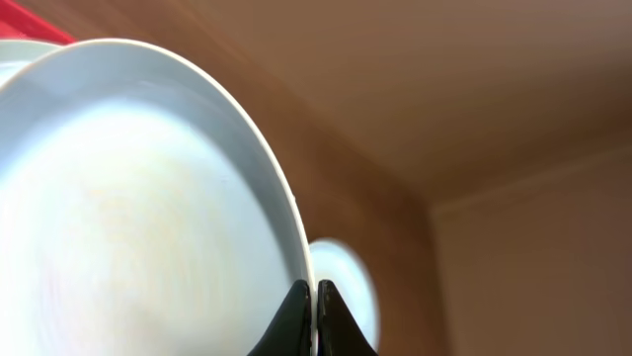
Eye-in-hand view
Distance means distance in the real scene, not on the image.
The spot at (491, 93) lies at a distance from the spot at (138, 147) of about 23.3 in.
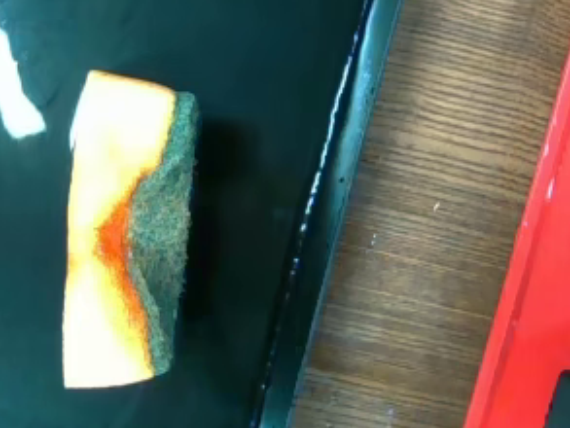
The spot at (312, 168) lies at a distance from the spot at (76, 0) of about 4.1 in.
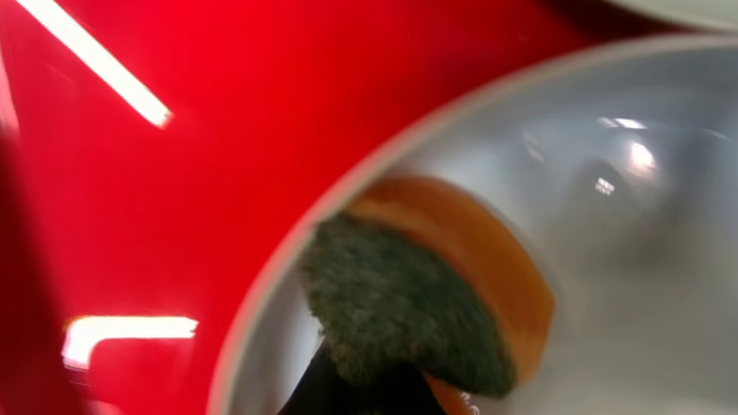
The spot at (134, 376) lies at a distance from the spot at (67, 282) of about 1.2 in.
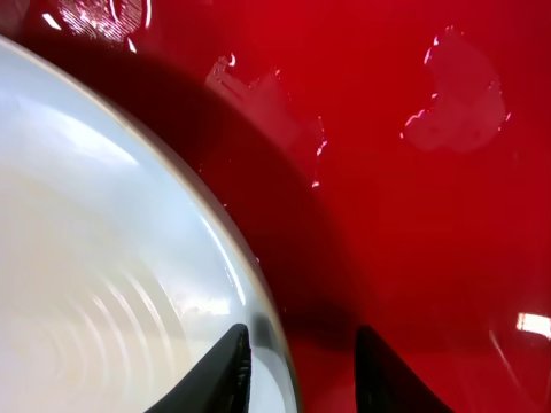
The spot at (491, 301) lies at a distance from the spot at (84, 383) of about 4.7 in.
